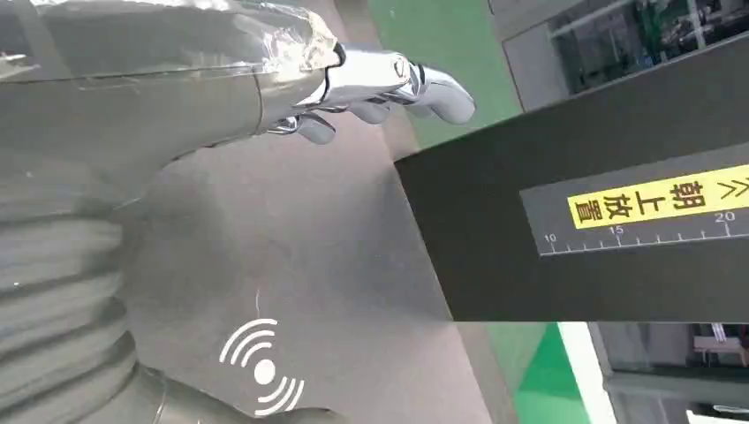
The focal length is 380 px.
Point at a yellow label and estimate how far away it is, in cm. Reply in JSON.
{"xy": [708, 192], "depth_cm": 19.1}
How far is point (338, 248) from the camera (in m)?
0.247
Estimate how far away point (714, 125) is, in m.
0.182
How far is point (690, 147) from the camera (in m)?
0.190
